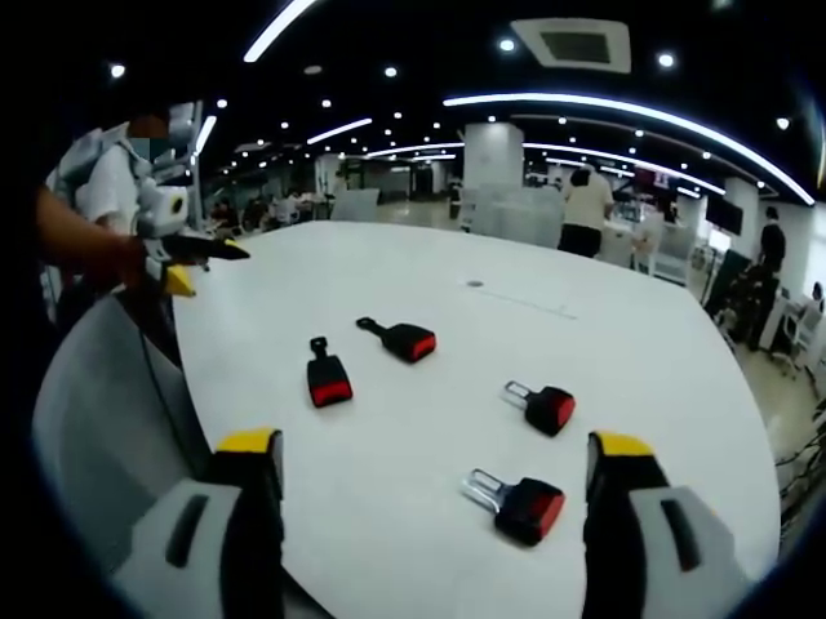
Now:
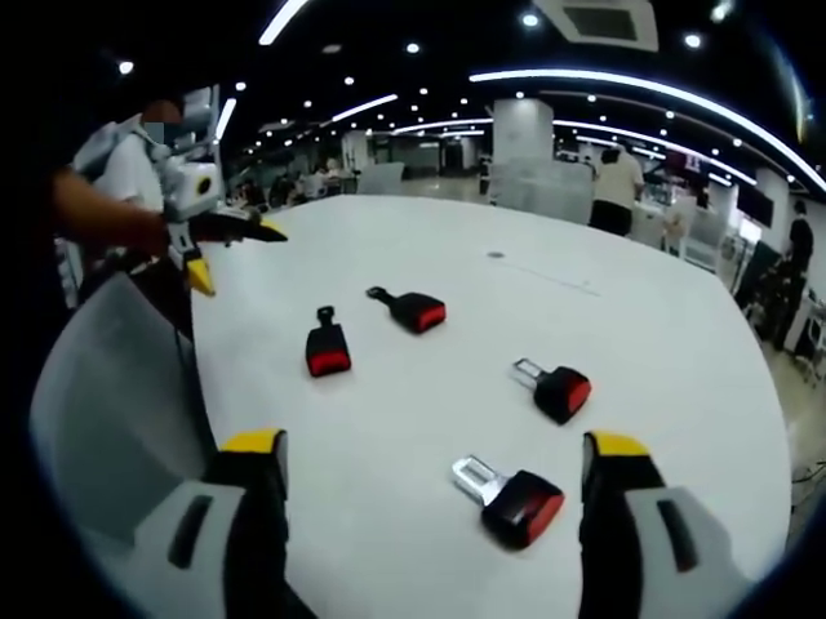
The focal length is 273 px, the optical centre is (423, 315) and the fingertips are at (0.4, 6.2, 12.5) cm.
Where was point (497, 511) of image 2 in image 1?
[508, 515]
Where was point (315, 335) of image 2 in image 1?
[314, 367]
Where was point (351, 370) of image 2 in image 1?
[352, 400]
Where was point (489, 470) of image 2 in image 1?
[495, 480]
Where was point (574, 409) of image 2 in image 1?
[562, 423]
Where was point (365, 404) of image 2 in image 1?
[371, 430]
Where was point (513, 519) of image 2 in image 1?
[523, 520]
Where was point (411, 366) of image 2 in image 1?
[407, 394]
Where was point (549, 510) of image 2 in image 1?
[552, 511]
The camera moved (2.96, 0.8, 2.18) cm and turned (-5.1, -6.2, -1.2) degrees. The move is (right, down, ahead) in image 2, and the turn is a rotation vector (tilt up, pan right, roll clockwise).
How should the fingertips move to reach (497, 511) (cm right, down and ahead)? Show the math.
Match in image 1: (508, 515)
Lens distortion: too large to triangulate
Estimated depth ~ 14.0 cm
Right of the camera ~ 4.8 cm
Down from the camera ~ 12.9 cm
Offset = (right, down, depth) - fingertips = (4.8, 12.9, 14.0) - (0.4, 6.2, 12.5) = (4.4, 6.7, 1.5) cm
Between the fingers? no
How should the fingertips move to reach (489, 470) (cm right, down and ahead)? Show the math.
Match in image 1: (495, 480)
Lens distortion: too large to triangulate
Estimated depth ~ 18.5 cm
Right of the camera ~ 5.2 cm
Down from the camera ~ 12.1 cm
Offset = (right, down, depth) - fingertips = (5.2, 12.1, 18.5) - (0.4, 6.2, 12.5) = (4.8, 5.9, 6.0) cm
Between the fingers? no
